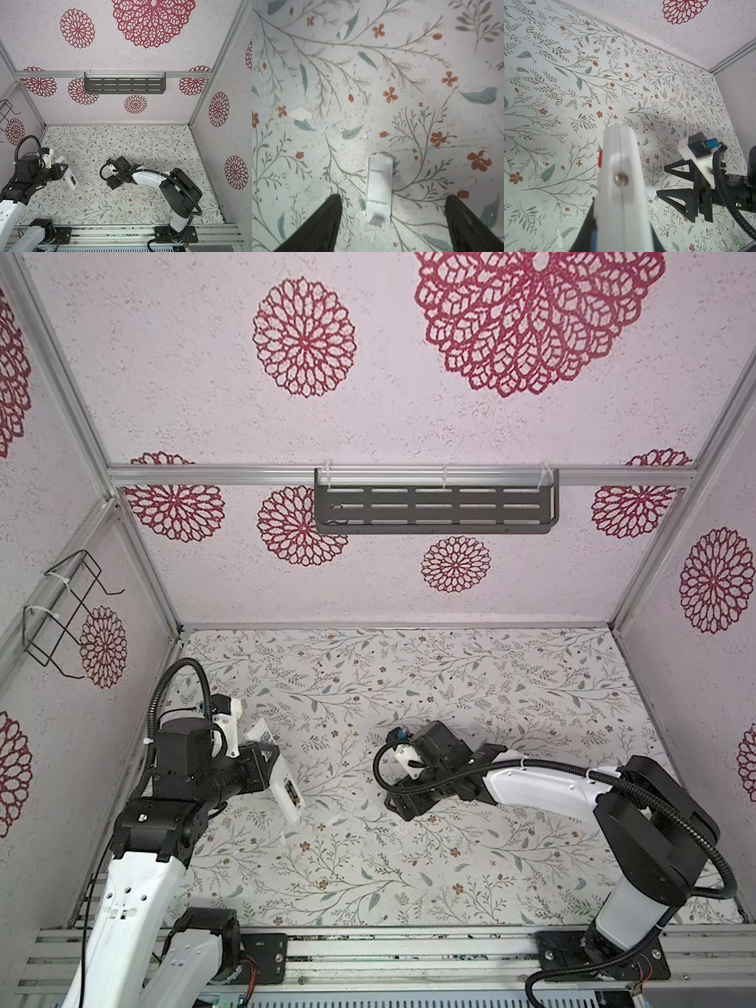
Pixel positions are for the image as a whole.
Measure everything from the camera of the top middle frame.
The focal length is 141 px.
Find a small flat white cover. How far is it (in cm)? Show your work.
Pixel: (379, 187)
Edge pixels: (377, 227), (381, 153)
Size in the image = sqrt((381 - 377)**2 + (227 - 153)**2) = 74 px
Actual size ~ 6.5 cm
Depth = focal length * actual size / size in the image = 141 * 6.5 / 74 = 12.4 cm
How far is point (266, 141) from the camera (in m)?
0.169
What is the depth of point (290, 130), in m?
0.161
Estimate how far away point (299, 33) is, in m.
0.164
